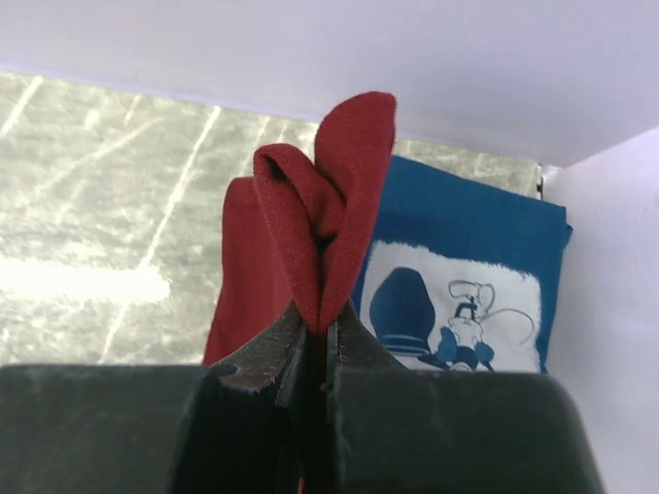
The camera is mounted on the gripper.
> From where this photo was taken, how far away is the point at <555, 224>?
0.40m
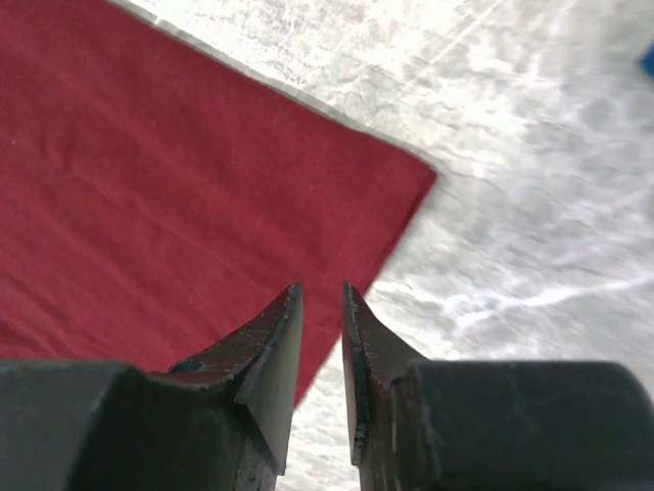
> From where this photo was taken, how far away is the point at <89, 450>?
0.03m
